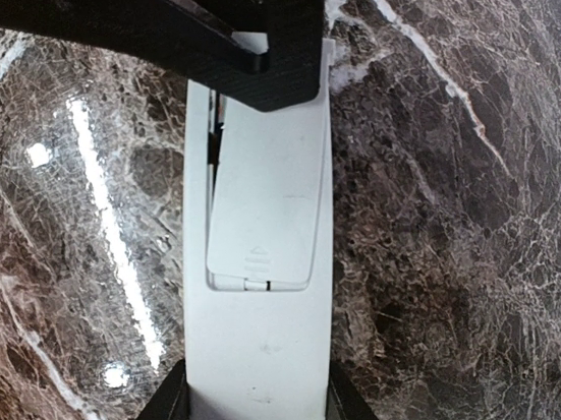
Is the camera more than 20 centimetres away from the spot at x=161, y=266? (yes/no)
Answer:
No
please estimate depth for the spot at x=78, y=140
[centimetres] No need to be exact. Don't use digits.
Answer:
Ten centimetres
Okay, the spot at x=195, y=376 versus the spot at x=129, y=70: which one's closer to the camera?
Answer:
The spot at x=195, y=376
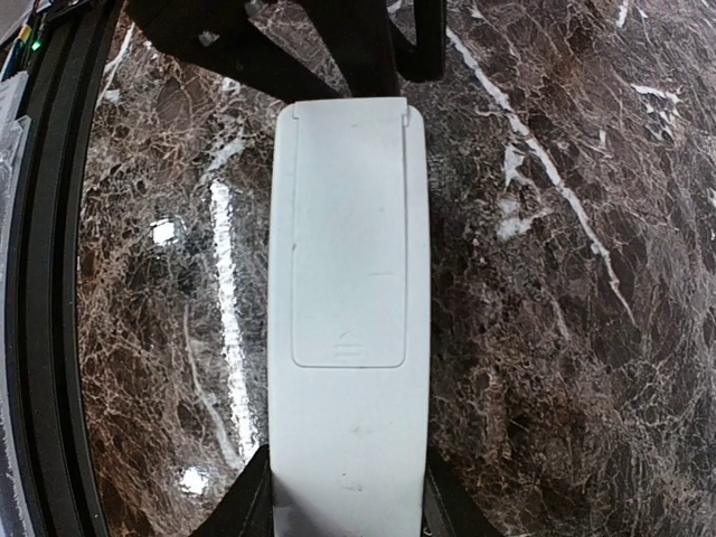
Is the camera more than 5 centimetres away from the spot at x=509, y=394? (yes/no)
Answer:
Yes
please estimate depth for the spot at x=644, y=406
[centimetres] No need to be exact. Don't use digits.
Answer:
Twelve centimetres
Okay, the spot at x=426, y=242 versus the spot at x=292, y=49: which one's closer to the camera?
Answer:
The spot at x=426, y=242
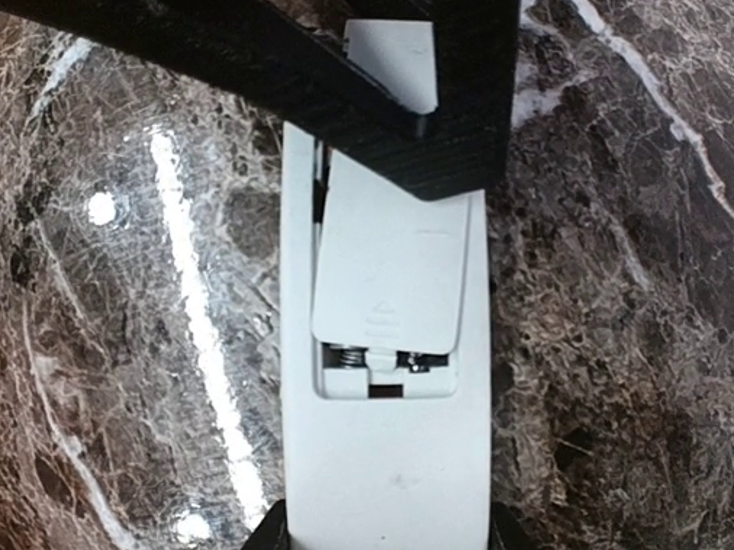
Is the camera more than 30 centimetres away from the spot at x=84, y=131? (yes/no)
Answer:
No
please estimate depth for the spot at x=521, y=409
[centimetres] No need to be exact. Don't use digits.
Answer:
Ten centimetres
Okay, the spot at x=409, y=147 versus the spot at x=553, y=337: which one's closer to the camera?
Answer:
The spot at x=409, y=147
